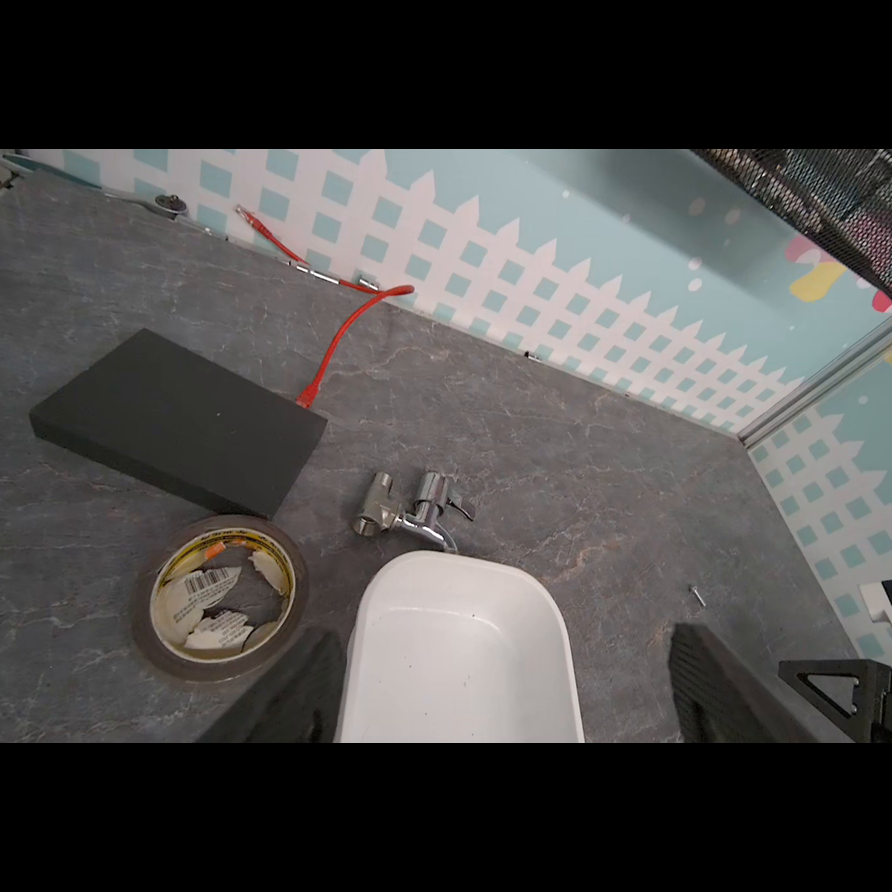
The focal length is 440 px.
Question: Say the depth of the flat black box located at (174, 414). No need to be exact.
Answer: around 32 centimetres

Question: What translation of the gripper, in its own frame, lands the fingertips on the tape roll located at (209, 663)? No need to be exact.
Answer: left: 17 centimetres, down: 16 centimetres, forward: 10 centimetres

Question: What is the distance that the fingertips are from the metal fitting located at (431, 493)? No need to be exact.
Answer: around 31 centimetres

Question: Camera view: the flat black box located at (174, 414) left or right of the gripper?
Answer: left

